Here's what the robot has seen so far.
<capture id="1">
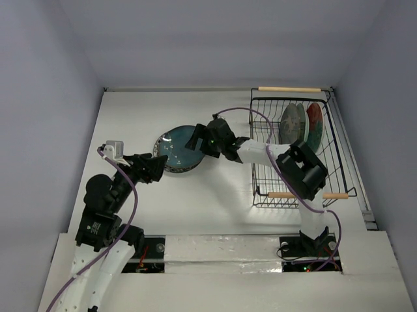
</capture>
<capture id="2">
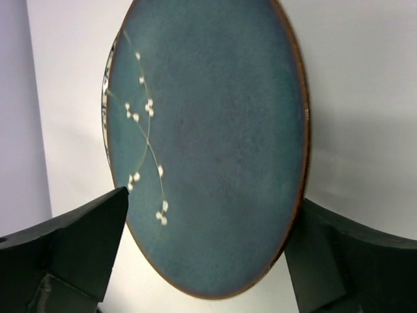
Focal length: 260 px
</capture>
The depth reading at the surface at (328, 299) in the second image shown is 3 inches.
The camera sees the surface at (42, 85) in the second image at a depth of 18 inches.
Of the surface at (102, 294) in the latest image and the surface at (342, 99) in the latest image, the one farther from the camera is the surface at (342, 99) in the latest image.
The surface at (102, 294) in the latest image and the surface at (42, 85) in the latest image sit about 18 inches from each other.
